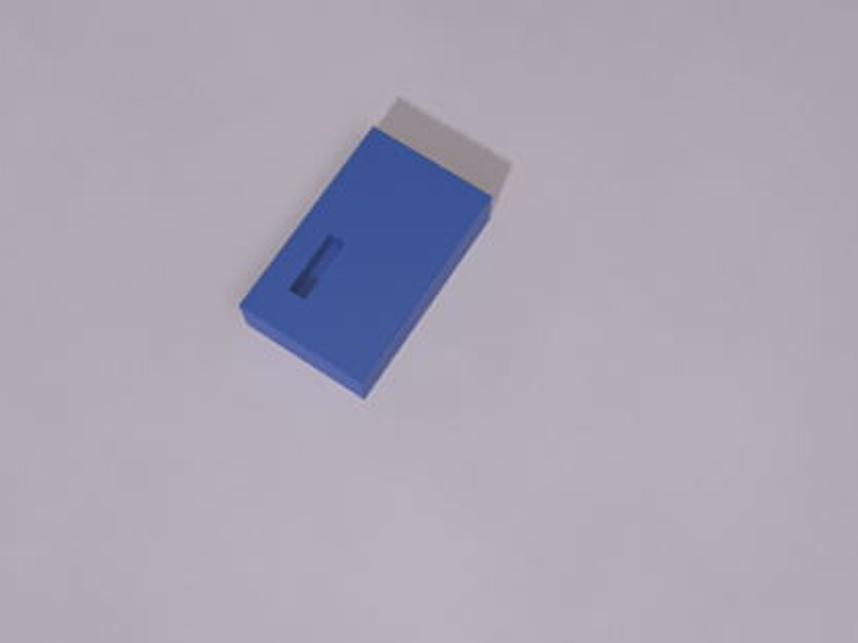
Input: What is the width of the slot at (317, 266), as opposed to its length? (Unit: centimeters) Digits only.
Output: 0.5
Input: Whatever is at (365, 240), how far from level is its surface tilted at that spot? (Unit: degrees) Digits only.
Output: 0
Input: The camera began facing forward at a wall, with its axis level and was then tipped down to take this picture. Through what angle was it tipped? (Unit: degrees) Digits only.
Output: 72
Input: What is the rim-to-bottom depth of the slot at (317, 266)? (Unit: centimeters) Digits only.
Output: 0.8
